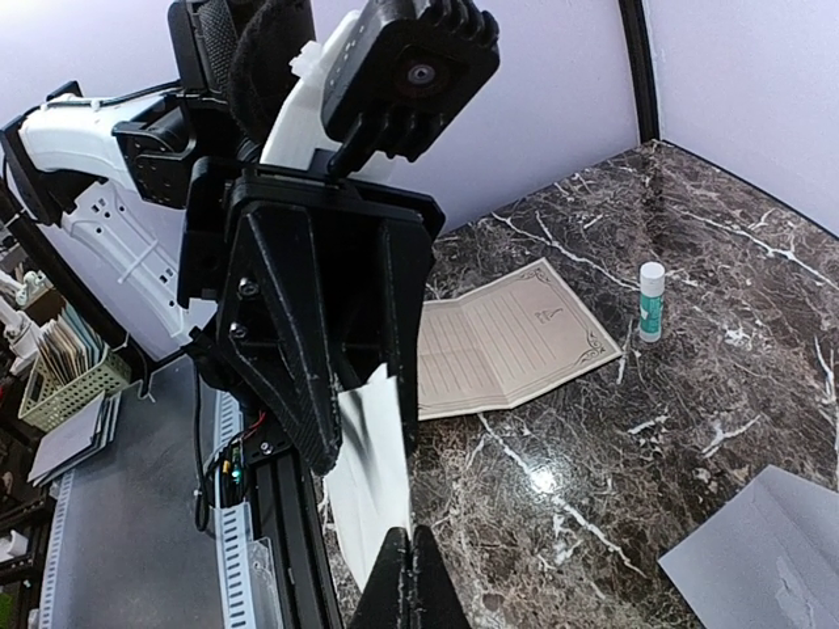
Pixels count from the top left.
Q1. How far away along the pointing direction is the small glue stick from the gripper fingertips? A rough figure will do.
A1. 285 mm

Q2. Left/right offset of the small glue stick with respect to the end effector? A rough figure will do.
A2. right by 219 mm

